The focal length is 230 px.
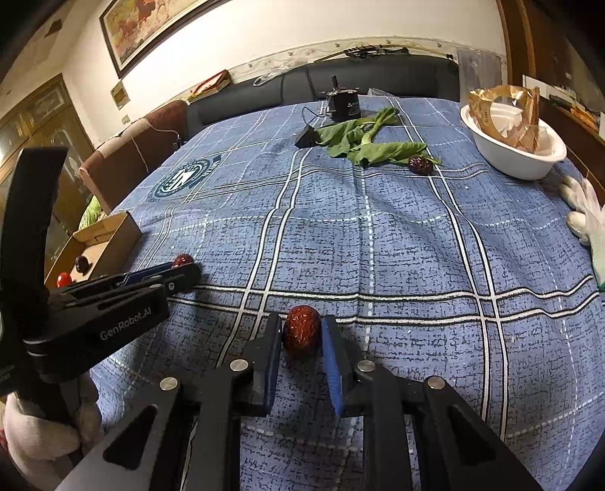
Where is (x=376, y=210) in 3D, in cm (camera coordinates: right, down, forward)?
(6.2, -4.1, 17.7)

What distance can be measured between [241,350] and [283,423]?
0.053 m

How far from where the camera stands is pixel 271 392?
7.2 cm

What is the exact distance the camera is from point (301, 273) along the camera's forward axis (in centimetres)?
16.0

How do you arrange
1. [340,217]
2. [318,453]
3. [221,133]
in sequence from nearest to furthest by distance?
[318,453] → [340,217] → [221,133]

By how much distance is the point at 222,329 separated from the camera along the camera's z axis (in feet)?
0.483

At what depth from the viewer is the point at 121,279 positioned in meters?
0.148

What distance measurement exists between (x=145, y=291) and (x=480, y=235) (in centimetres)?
22.2

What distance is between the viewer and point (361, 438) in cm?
8.5

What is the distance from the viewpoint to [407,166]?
21.7 centimetres

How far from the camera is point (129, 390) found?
124 mm

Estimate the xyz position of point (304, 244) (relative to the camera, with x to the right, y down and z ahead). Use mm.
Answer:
(4, -12, 174)

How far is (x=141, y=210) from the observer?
1.021ft

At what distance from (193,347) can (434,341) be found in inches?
5.98

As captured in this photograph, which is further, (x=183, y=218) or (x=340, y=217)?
(x=183, y=218)

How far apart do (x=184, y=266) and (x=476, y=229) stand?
0.228 m

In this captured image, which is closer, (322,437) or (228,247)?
(322,437)

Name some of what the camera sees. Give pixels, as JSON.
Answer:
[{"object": "wilted green leaves", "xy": [362, 145]}, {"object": "white bowl", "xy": [510, 150]}]
